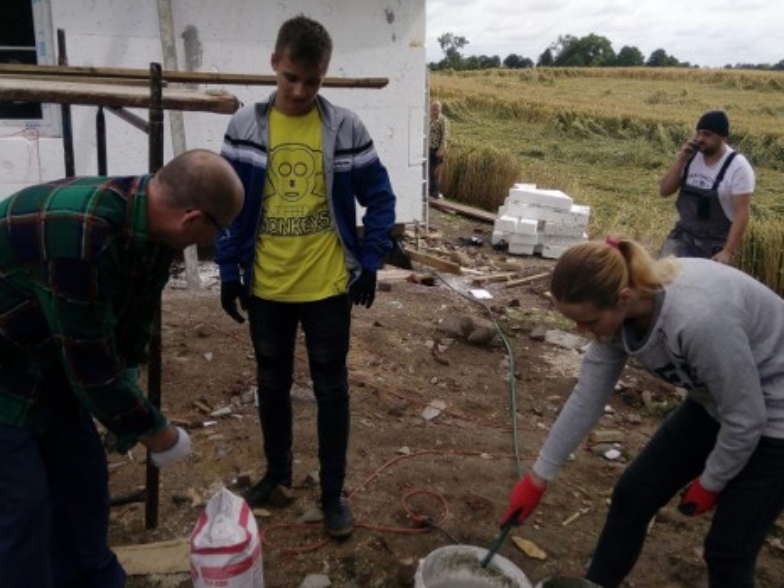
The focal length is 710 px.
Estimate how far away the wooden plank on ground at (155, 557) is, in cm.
293.6
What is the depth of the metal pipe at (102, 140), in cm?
315.0
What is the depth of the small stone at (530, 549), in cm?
326.3
